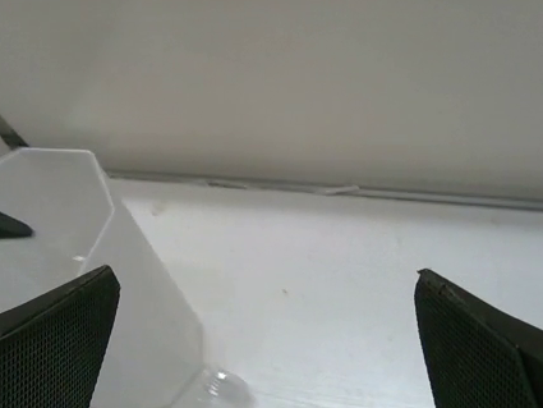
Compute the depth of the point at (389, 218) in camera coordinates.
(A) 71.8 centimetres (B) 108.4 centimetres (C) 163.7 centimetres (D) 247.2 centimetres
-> A
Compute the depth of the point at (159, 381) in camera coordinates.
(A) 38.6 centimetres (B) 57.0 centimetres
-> B
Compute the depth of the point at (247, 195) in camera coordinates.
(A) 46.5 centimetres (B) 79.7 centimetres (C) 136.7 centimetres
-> B
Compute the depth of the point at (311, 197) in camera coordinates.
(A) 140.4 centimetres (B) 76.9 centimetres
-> B
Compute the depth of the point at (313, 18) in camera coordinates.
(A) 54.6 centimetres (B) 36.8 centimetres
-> A
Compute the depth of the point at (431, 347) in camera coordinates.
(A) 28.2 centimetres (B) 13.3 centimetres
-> B
